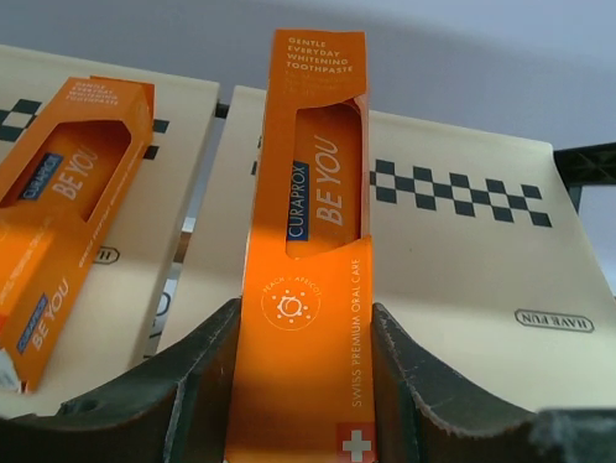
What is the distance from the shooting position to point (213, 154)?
0.965 ft

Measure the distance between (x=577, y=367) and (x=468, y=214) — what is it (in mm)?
103

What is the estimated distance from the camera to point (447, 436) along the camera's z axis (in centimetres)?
5.9

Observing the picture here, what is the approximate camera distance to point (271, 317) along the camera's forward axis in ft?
0.427

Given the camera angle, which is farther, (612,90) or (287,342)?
(612,90)

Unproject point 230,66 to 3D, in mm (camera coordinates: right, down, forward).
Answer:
(-69, -149, 441)

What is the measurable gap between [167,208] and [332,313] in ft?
0.468

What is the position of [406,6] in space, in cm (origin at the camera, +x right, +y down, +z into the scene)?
(8.1, -18.4, 39.1)

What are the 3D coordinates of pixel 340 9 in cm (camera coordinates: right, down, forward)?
(2.7, -18.3, 39.7)

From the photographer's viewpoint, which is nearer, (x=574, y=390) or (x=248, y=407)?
(x=248, y=407)

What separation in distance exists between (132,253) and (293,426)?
13.7cm

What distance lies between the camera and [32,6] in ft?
1.355

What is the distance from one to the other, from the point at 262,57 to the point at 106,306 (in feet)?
0.981

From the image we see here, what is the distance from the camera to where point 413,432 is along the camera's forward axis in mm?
80

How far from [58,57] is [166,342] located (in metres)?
0.223

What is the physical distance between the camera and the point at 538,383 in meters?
0.210

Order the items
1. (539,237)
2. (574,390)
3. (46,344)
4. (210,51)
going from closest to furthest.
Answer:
(46,344) → (574,390) → (539,237) → (210,51)

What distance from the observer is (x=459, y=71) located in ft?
1.407

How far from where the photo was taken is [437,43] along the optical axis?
41.2cm

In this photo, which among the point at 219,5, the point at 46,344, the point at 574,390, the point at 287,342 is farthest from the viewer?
the point at 219,5

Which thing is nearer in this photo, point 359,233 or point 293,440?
point 293,440

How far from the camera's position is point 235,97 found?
31.9cm

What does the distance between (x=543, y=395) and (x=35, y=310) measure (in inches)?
8.15
